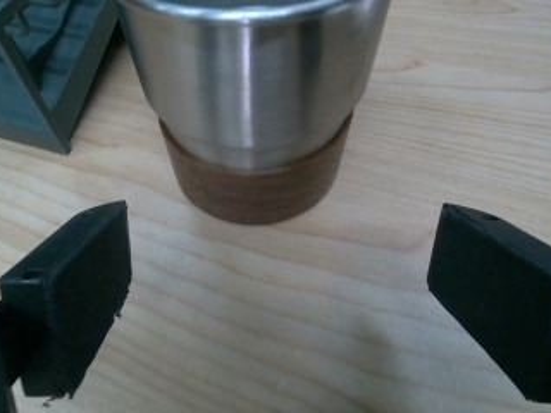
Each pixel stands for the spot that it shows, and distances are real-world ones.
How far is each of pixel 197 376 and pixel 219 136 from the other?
72 mm

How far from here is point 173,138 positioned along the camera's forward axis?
120 millimetres

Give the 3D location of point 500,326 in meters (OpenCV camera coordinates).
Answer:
(0.041, 0.022, 0.073)

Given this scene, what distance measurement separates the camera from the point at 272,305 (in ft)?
0.41

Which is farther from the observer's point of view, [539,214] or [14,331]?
[539,214]

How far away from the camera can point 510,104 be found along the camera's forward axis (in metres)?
0.18

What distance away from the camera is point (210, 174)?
0.391ft

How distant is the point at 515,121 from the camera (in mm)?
173

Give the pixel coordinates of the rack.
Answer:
[7, 69]

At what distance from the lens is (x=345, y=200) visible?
5.84 inches

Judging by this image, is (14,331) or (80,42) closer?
(14,331)

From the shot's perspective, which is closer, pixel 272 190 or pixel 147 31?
pixel 147 31

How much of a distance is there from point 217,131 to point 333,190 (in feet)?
0.21

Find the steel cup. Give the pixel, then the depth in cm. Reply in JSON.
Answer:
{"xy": [252, 95], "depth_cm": 8.9}

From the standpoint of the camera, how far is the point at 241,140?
0.335 feet

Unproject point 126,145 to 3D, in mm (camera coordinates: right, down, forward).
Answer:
(-66, -27, 161)

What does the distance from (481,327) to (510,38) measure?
18.8 centimetres

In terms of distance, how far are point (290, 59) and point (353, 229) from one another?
7.6 cm

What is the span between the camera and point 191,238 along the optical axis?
0.451 ft
